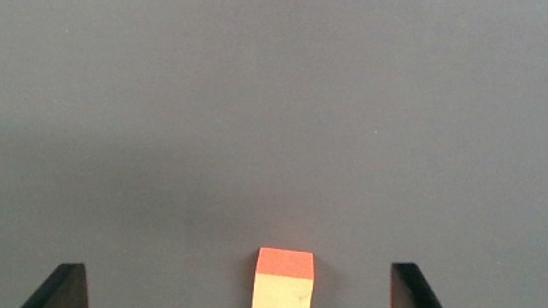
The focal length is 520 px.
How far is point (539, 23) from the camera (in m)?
0.528
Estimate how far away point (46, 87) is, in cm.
57.9
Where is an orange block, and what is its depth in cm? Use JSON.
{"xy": [284, 271], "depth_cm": 54.1}
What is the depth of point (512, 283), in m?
0.574
